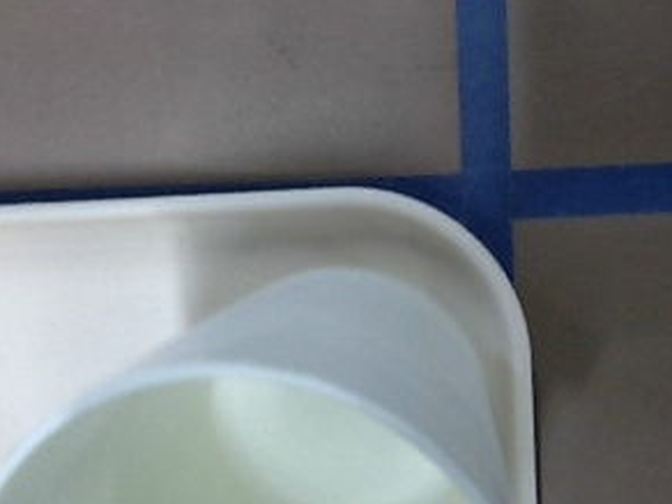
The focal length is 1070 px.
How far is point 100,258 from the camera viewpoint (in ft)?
0.729

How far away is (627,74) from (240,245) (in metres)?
0.084

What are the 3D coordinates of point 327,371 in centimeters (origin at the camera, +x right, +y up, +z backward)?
(-0.1, -1.7, -15.2)

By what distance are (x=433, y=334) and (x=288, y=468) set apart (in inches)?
1.86

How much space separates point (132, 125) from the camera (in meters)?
0.218

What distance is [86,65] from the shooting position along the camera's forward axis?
8.51 inches

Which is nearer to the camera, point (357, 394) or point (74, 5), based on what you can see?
point (357, 394)

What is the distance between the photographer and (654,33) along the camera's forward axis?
20.3cm

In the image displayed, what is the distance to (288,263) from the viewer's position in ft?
0.716

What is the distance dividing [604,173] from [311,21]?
0.066 meters

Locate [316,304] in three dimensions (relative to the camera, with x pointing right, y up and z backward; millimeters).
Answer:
(-3, -9, -189)

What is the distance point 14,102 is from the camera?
21.9 centimetres

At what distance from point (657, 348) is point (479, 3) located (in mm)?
79

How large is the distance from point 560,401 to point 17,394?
0.369 feet

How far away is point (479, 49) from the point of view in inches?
8.16

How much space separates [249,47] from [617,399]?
10.4 centimetres

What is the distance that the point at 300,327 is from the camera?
174 millimetres

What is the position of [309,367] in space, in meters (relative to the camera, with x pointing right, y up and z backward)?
(-0.004, -0.016, -0.152)

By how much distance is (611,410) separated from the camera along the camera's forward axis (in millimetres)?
220
